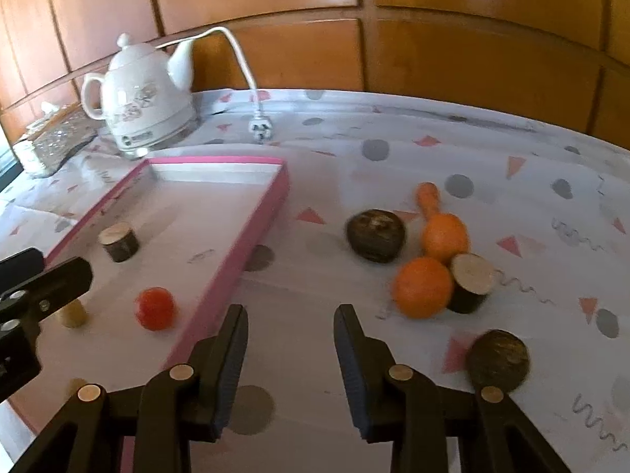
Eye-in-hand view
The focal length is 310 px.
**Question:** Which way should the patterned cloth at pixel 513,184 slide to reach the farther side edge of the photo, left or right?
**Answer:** left

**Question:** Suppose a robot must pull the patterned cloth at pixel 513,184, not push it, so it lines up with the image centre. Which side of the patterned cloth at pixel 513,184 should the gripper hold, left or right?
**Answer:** left

